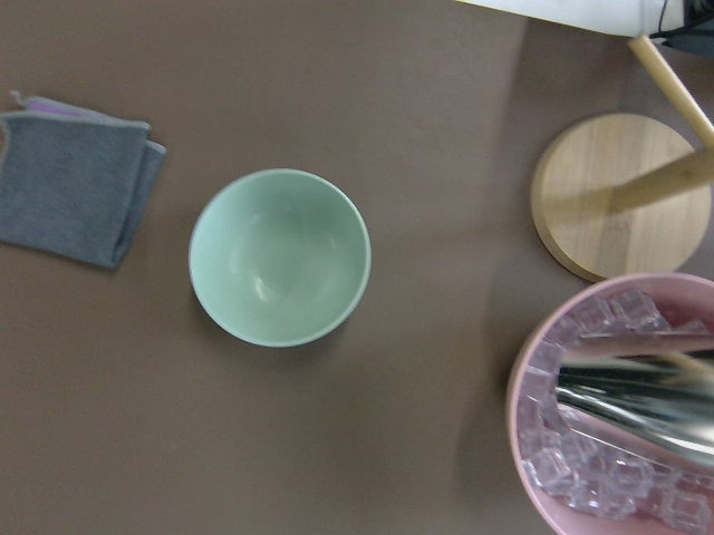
Prompt: How far does the camera sit from pixel (375, 512) (inches)? Roughly is fine.
Response: 16 inches

Prompt: the depth at pixel (285, 408) (inches)? Roughly is fine.
Response: 16 inches

Prompt: What's the distance to pixel (254, 347) from the camera position (inches)? Roughly is fine.
Response: 17 inches

Prompt: Need depth of pixel (480, 42) from the camera. I need it in inches. Roughly is fine.
Response: 17 inches

